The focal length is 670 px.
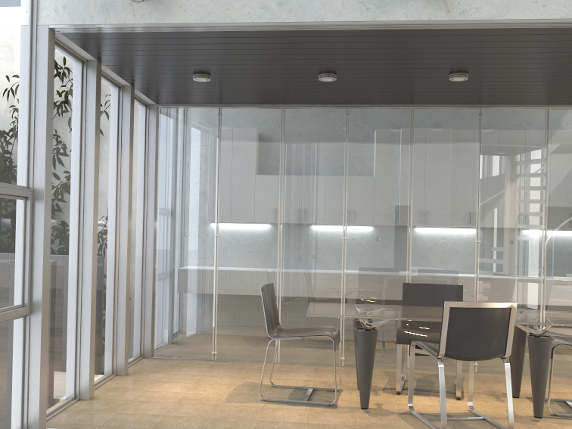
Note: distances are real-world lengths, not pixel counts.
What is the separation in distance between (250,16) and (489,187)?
3.56 meters

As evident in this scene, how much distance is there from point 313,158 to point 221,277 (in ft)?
5.16

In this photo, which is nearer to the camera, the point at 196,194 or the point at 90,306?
the point at 90,306

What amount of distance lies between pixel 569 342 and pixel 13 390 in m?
4.29

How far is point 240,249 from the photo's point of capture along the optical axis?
703cm

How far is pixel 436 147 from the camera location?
694 centimetres

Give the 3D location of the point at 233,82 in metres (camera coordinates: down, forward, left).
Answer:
(-1.18, 5.98, 0.47)

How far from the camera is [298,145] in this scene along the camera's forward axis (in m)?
7.04

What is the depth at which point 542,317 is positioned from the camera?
5.42 meters

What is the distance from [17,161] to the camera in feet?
13.8

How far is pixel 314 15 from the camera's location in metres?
4.27

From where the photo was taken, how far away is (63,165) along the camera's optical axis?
4963mm

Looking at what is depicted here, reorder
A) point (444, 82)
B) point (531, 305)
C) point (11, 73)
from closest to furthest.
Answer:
point (11, 73) → point (444, 82) → point (531, 305)

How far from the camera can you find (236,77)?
19.0ft

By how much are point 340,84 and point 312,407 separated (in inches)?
110

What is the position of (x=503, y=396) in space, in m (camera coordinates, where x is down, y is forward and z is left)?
(1.57, 5.84, -1.88)

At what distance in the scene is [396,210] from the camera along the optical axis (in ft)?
22.8

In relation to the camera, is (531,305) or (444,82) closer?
(444,82)

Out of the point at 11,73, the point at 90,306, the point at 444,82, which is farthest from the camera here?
the point at 444,82

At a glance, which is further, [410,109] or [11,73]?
[410,109]

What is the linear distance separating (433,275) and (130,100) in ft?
11.4

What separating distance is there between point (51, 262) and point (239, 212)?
2.60 metres

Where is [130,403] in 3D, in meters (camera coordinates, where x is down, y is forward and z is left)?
(1.48, 5.17, 1.22)
